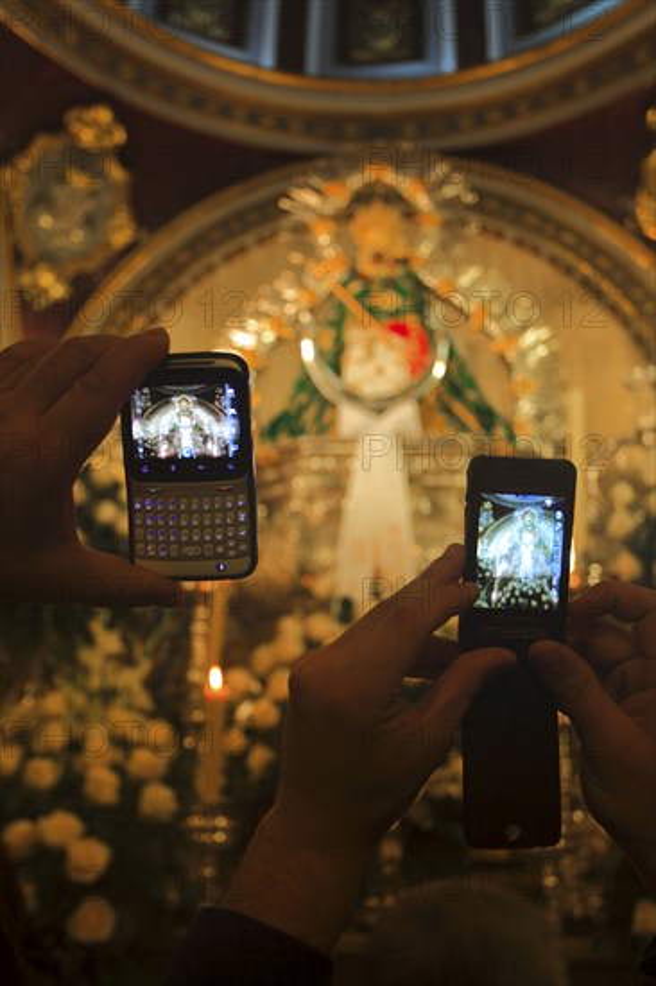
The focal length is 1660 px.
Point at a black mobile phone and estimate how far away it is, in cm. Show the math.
Position in the image: (513, 621)
Endpoints: (509, 847), (520, 459)
Apparent span = sqrt((520 - 509)**2 + (847 - 459)**2) = 388 px
True span ~ 17.0 cm
Depth = focal length * true span / apparent span = 1660 * 17.0 / 388 = 72.7 cm
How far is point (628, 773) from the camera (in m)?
0.64
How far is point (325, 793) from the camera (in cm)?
61.9
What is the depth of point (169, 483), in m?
0.77
